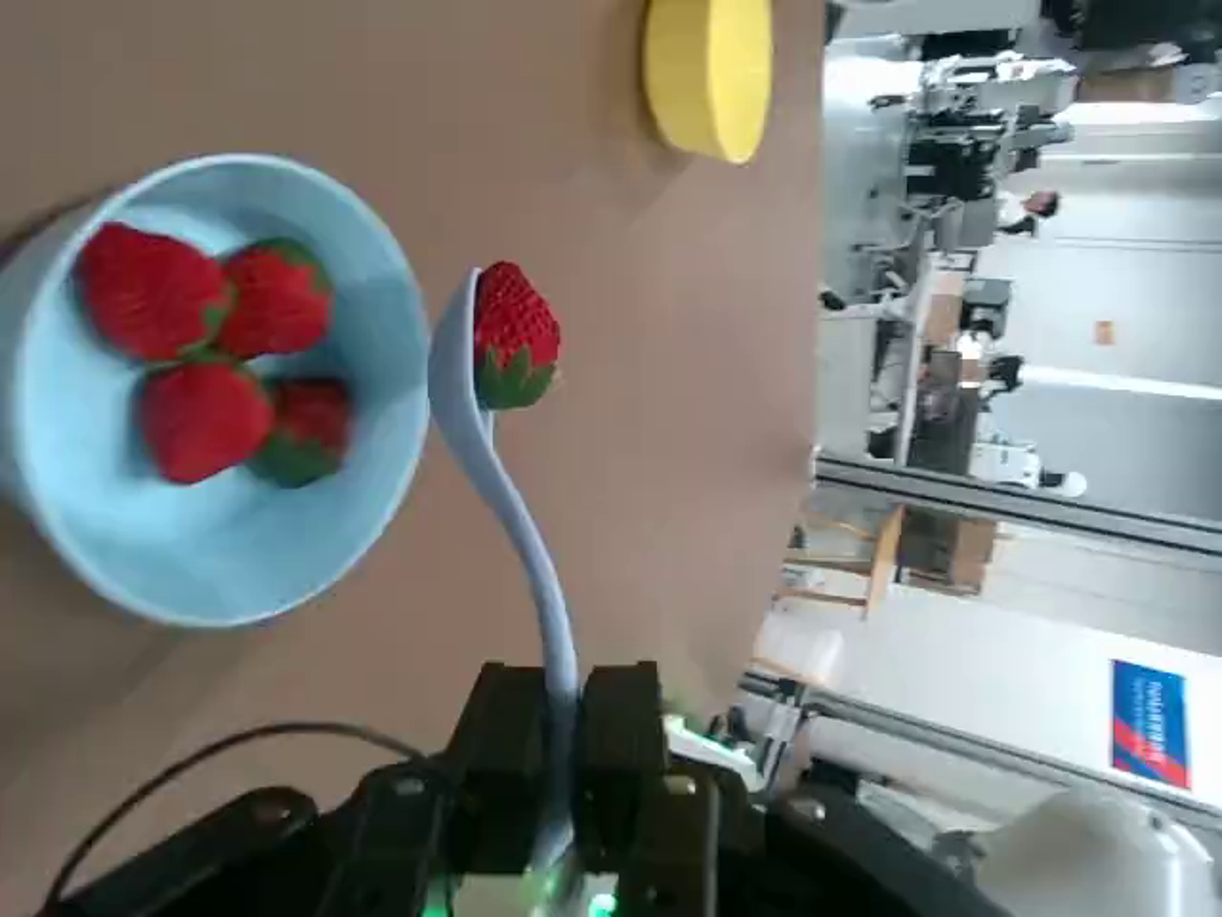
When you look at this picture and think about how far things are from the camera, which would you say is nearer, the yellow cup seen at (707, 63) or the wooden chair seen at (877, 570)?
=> yellow cup
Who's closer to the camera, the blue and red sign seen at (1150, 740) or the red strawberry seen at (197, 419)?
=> red strawberry
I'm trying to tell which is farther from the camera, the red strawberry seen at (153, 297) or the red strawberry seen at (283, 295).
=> red strawberry seen at (283, 295)
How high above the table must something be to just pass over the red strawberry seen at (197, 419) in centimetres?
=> 3.8
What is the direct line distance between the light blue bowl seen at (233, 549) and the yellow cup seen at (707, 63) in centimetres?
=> 34.4
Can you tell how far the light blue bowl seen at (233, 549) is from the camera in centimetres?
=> 21.5
